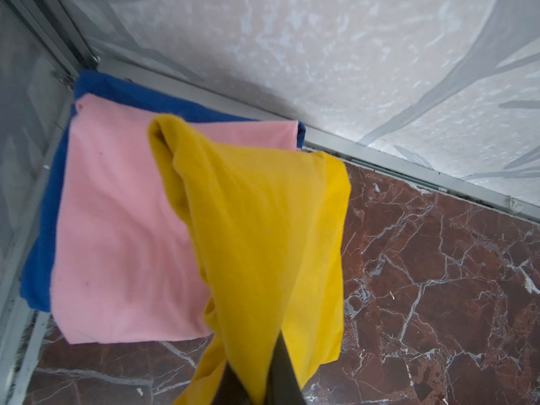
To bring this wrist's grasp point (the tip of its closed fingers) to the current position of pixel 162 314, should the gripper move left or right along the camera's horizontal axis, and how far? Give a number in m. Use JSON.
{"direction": "left", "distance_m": 0.093}

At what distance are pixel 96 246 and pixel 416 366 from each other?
0.416 metres

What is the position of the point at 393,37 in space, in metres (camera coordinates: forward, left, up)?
(0.191, -0.101, 0.127)

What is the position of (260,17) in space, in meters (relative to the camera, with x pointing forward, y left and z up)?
(0.191, 0.009, 0.146)

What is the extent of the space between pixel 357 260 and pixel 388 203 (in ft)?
0.306

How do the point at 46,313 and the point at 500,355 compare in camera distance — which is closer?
the point at 46,313

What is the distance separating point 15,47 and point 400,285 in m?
0.504

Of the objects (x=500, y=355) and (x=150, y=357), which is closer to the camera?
(x=150, y=357)

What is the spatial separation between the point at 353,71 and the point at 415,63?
5.2 centimetres

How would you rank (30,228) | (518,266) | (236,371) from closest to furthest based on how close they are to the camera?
(236,371) → (30,228) → (518,266)

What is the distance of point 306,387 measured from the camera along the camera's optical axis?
27.7 cm

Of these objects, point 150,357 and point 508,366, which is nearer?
point 150,357

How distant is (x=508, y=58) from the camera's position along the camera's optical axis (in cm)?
19.4

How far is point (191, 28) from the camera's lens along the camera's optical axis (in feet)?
0.689

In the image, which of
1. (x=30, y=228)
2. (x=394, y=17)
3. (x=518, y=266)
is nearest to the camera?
(x=394, y=17)

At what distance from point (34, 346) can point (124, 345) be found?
78 millimetres

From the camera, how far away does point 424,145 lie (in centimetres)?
33.5

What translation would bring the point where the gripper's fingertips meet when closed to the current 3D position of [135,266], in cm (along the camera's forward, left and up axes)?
(10.4, 11.6, -0.3)

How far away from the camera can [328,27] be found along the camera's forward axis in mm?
191

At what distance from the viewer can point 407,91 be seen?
9.67 inches

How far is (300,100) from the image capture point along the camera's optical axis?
0.945 ft

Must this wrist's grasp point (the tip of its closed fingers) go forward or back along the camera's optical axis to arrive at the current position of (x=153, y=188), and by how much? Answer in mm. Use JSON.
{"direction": "forward", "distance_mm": 114}

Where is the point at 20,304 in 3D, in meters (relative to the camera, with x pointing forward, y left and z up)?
(0.224, 0.260, -0.099)

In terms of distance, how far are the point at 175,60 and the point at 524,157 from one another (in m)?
0.466

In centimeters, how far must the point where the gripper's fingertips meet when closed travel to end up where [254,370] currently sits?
3.2

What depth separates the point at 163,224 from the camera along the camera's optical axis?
215mm

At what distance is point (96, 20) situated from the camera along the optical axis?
0.710 feet
